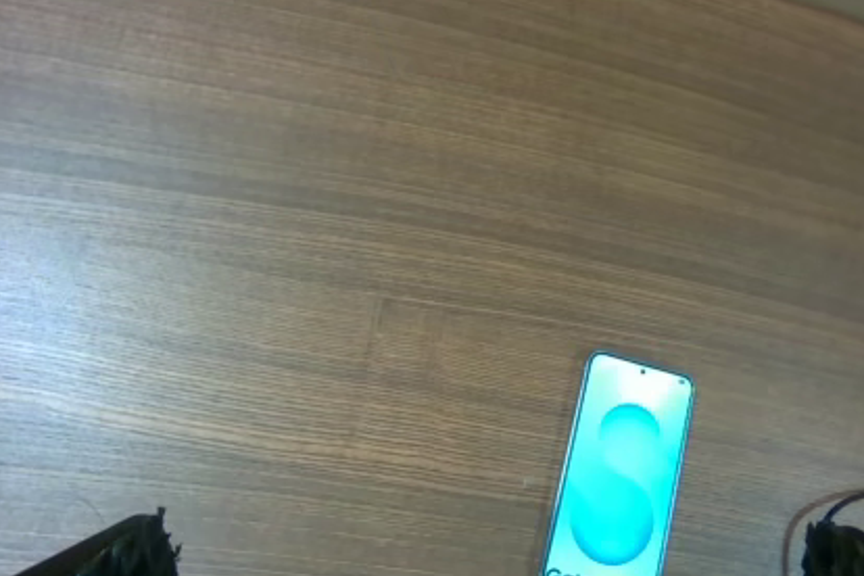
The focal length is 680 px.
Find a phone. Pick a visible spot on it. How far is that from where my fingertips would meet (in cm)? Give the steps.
Where the fingertips would meet: pixel (495, 556), depth ≈ 9.5 cm
Phone: pixel (633, 410), depth ≈ 41.2 cm
Ahead = object depth - fingertip depth = 41.2 - 9.5 = 31.7 cm
Right of the fingertips ≈ 8.1 cm
Down from the fingertips ≈ 2.3 cm
Straight-line distance = √(ahead² + right² + down²) = √(31.7² + 8.1² + 2.3²) = 32.8 cm
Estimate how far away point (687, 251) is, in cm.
44.9
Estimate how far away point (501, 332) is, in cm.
41.3
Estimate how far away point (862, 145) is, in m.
0.495
